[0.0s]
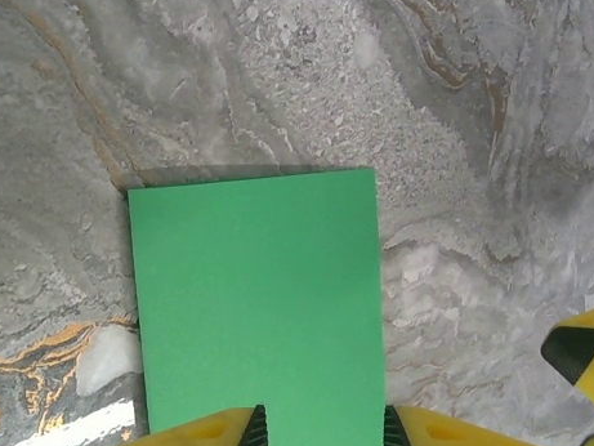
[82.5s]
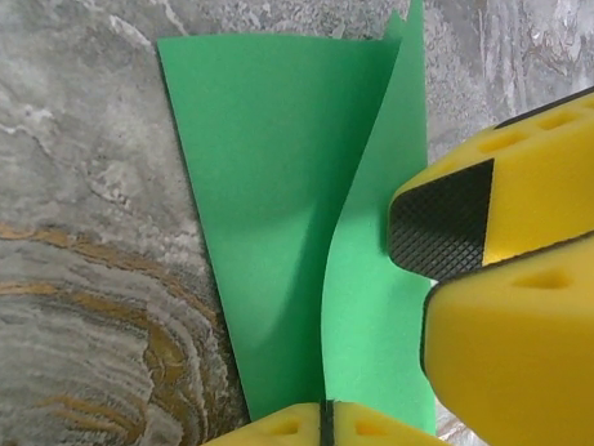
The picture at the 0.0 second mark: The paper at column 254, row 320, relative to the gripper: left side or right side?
Left
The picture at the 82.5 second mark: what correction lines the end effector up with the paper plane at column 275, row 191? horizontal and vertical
Left by 0.9 centimetres / up by 4.1 centimetres
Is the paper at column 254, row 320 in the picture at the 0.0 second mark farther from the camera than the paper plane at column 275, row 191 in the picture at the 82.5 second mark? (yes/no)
Yes
